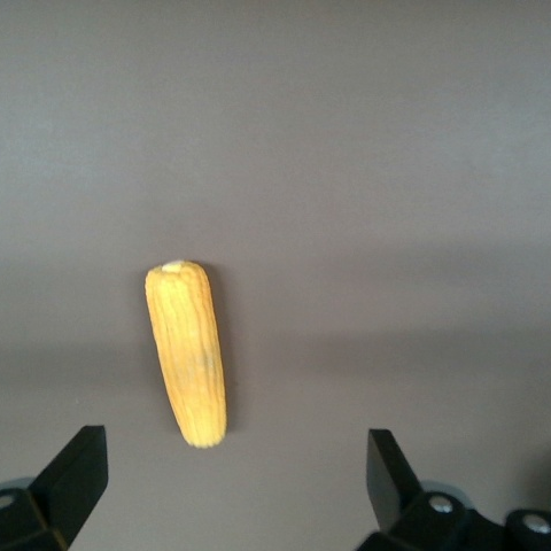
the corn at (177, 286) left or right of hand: Left
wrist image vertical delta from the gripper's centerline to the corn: Up 1.3in
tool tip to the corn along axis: 6.8in
